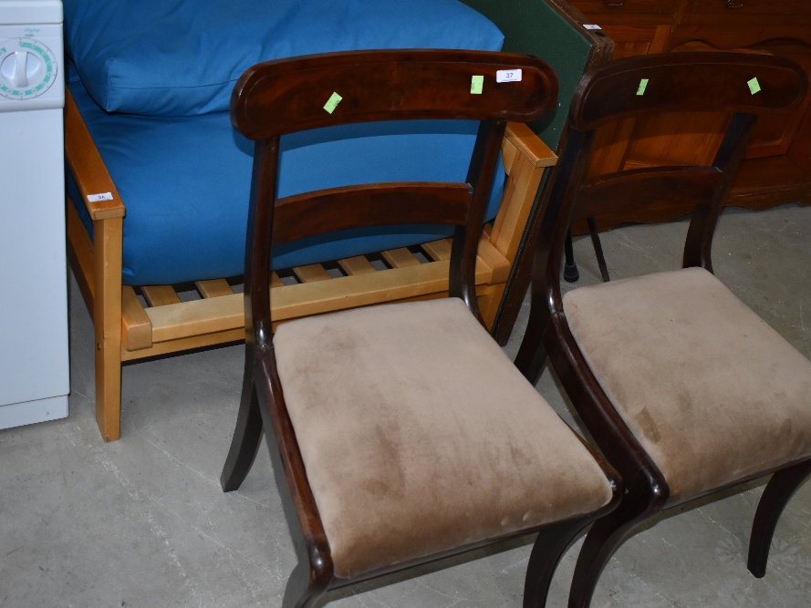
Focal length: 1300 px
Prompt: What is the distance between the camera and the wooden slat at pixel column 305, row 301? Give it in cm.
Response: Around 217.3 centimetres.

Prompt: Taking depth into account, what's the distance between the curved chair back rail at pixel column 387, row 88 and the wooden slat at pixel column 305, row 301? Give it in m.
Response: Around 0.545 metres.

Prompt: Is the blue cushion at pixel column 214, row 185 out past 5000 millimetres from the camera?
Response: No.

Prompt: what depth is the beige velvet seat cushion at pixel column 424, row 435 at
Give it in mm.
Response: Around 1741 millimetres.

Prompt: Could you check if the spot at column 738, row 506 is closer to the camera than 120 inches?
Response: Yes.

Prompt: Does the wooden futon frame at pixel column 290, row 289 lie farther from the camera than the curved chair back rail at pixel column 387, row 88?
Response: Yes.

